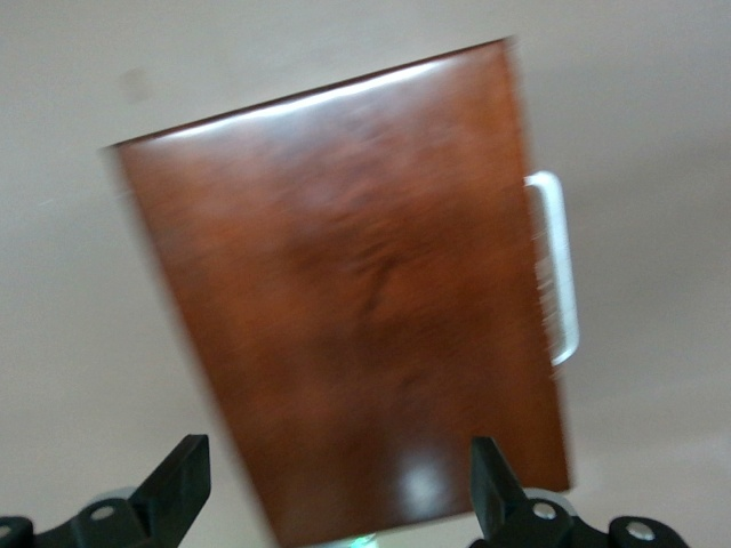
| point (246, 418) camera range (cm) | 33.1 |
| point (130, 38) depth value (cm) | 44.2 |
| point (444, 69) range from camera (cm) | 26.4 |
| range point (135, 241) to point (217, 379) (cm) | 26.7 |
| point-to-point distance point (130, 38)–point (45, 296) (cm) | 31.1 |
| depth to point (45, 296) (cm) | 52.2 |
